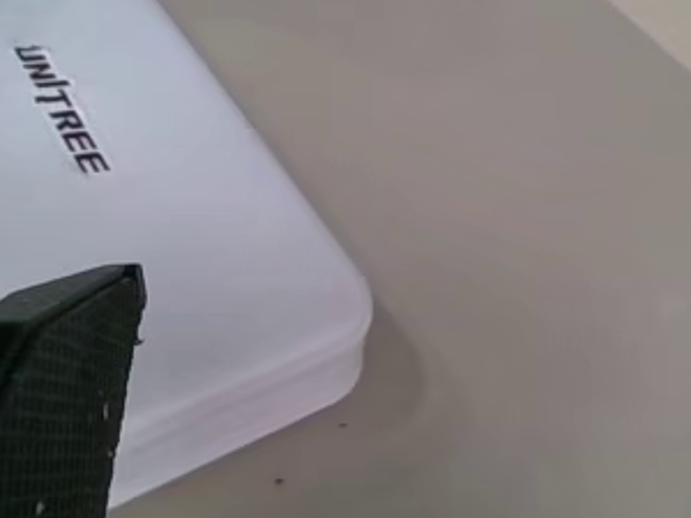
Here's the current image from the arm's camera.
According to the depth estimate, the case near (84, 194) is 20 cm from the camera.
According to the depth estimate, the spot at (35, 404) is 7 cm from the camera.
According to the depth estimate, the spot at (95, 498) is 9 cm from the camera.
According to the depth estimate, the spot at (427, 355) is 20 cm from the camera.
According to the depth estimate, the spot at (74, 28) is 24 cm from the camera.
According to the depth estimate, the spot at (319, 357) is 19 cm from the camera.
